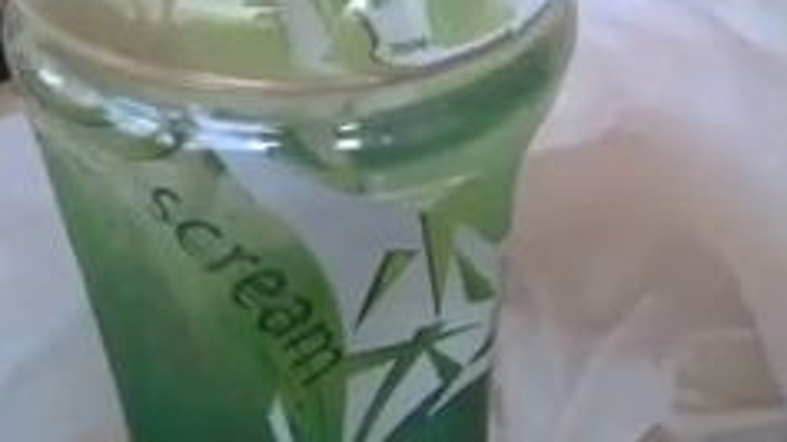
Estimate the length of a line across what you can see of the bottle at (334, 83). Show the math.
True size ~ 5.4 cm
Edges: (18, 83), (556, 83)
Size in pixels = 556 - 18 = 538 px
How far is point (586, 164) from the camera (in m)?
0.246
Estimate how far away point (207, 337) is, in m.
0.117
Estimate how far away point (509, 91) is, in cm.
10.5
